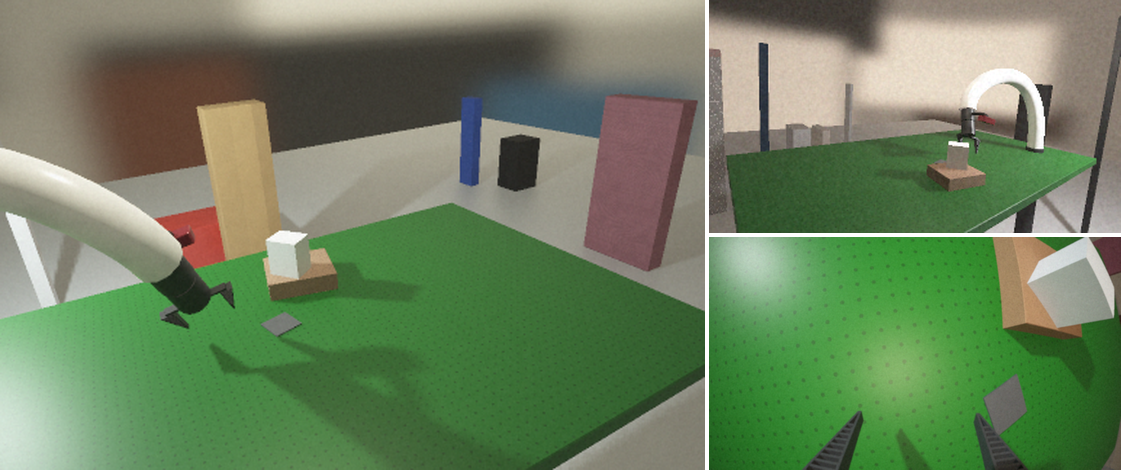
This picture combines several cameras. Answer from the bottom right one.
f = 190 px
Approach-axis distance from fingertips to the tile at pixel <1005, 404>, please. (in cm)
5.8 cm.
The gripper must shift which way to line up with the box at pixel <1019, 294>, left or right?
Right.
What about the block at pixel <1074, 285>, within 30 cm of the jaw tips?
Yes.
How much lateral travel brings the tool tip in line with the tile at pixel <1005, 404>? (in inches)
Right: 4.0 in.
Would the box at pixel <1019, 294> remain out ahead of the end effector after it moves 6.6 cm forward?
Yes.
